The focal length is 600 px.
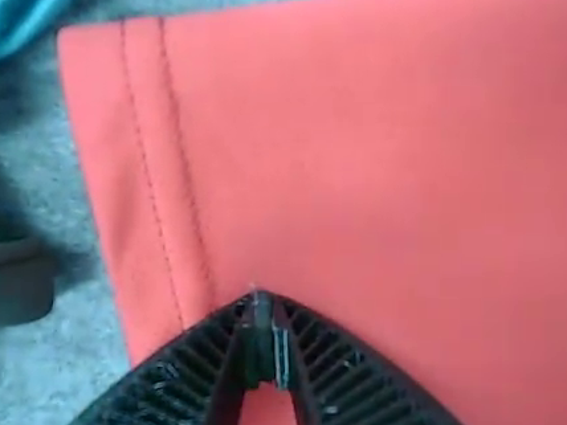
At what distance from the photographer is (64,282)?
0.12m

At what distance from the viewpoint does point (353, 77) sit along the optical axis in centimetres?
11.5

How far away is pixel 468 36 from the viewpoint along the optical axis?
114 millimetres

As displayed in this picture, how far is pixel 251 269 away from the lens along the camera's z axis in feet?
0.40

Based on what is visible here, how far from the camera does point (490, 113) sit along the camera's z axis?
11.6 cm

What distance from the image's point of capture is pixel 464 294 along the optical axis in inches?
4.77

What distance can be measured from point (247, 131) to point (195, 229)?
0.072ft

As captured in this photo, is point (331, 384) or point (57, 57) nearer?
point (331, 384)

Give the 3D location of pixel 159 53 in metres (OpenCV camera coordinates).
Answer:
(-0.023, -0.030, 0.114)

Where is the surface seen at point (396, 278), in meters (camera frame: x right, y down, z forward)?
(0.023, 0.013, 0.121)

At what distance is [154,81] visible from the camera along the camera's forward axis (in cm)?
11.4

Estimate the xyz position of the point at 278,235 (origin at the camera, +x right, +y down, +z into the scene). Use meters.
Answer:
(-0.001, 0.004, 0.120)

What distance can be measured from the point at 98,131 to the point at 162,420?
0.181 ft

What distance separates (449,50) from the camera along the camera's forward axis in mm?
114

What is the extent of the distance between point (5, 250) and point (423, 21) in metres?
0.08

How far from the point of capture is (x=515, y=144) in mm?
117

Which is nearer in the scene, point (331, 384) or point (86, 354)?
point (331, 384)

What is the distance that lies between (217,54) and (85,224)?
4.3 cm

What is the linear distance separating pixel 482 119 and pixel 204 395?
0.236 ft
